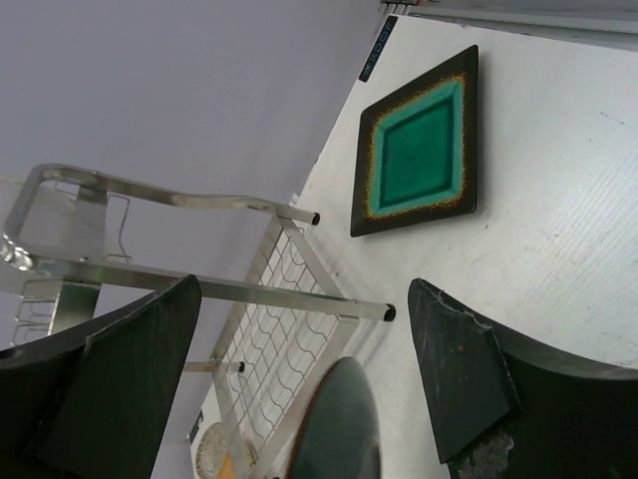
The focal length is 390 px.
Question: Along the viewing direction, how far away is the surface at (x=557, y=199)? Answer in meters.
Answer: Roughly 0.359 meters.

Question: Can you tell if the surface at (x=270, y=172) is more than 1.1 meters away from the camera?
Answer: no

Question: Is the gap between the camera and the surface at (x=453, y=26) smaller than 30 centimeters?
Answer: no

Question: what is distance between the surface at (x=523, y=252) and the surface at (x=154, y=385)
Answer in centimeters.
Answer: Straight line: 36.4 centimeters.

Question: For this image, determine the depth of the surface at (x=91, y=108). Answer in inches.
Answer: Close to 23.5 inches.

